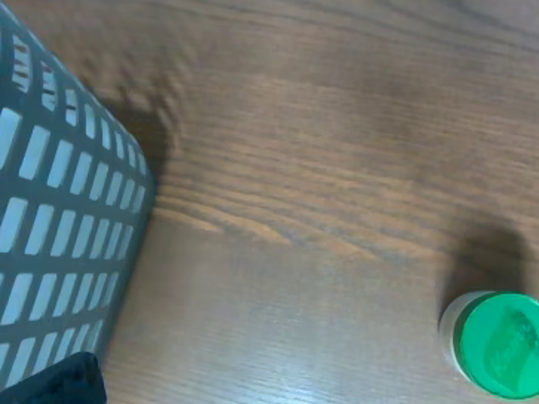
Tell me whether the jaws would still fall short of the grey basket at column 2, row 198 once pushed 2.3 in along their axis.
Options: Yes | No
Yes
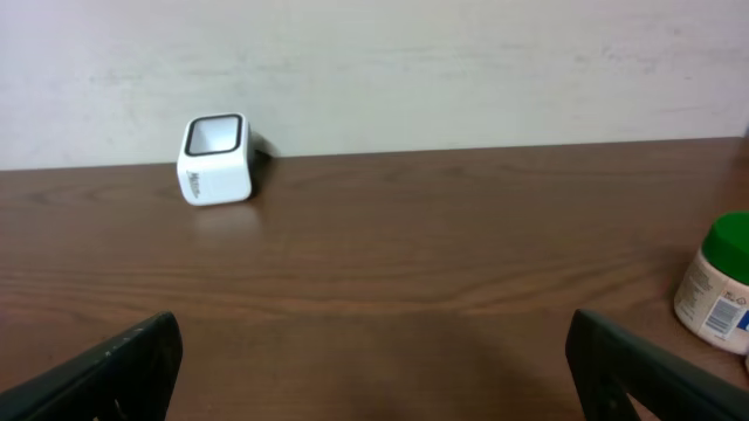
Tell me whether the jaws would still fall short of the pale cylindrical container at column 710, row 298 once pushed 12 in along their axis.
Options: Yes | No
No
